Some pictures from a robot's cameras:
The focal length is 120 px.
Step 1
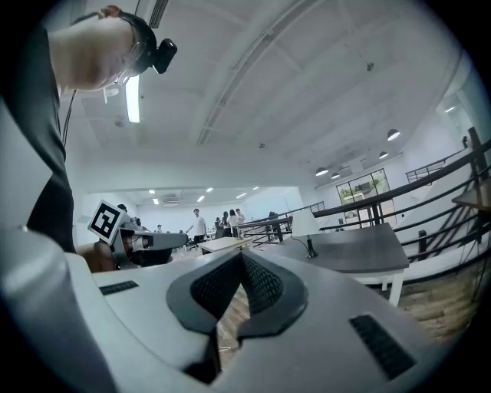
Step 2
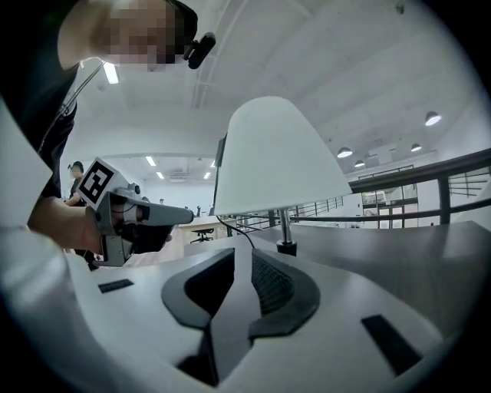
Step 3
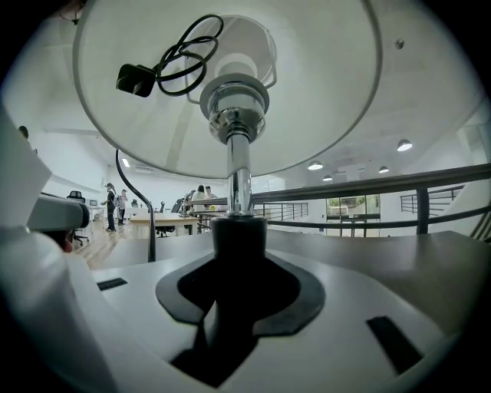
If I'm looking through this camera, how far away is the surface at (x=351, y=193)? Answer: 0.53 m
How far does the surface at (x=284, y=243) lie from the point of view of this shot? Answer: 0.50 m
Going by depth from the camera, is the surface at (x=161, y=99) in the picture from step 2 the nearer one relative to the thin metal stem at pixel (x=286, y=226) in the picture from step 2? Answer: no
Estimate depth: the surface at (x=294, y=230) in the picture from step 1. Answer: 0.82 m
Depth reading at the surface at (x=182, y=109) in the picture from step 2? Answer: 2.43 m
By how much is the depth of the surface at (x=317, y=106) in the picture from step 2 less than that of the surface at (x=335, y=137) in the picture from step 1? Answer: 1.31 m
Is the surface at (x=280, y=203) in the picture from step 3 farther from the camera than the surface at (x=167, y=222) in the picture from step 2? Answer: yes
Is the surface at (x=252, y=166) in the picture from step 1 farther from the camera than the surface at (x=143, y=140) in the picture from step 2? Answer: yes
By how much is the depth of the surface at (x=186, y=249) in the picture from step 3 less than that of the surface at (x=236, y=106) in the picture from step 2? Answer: 2.47 m
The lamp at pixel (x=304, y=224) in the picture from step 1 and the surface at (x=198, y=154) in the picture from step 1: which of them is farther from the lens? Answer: the surface at (x=198, y=154) in the picture from step 1
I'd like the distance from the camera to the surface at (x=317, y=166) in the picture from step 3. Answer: 4.03 m
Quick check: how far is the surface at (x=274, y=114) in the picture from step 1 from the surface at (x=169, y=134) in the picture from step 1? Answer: 3.09 m
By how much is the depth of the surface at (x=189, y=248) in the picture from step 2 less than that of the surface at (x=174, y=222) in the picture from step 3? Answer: 0.72 m
